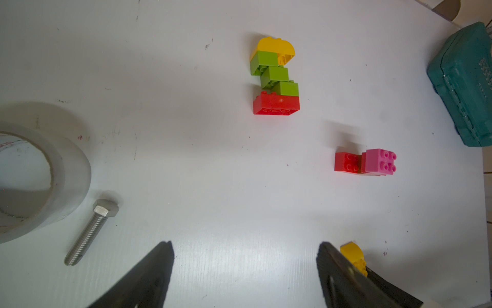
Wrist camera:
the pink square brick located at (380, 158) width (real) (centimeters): 4
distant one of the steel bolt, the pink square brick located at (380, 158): pink square brick
